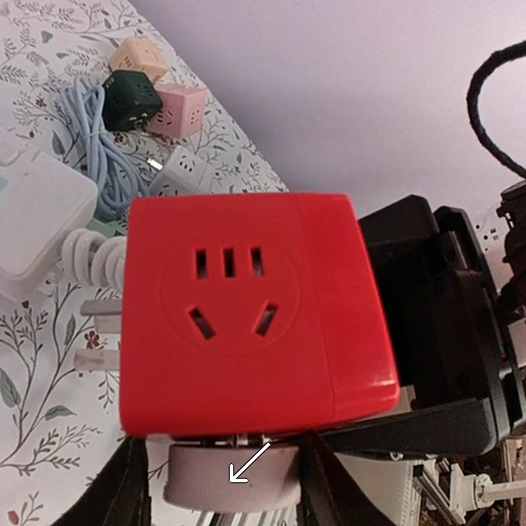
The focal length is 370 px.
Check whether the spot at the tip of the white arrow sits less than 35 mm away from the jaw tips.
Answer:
yep
